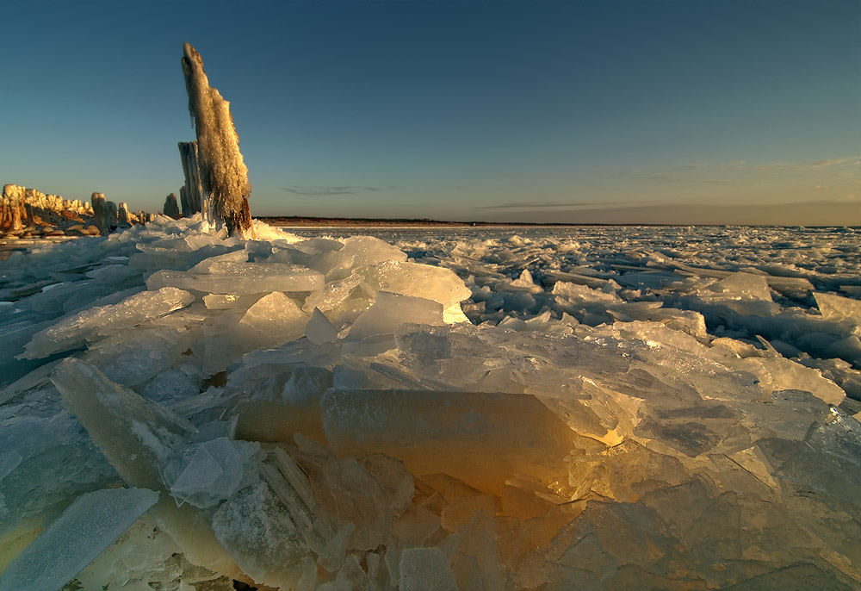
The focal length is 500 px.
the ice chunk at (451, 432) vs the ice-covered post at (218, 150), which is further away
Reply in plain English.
The ice-covered post is farther.

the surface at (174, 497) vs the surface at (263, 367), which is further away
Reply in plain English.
The surface at (263, 367) is farther.

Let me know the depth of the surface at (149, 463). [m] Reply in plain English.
Roughly 0.857 m.

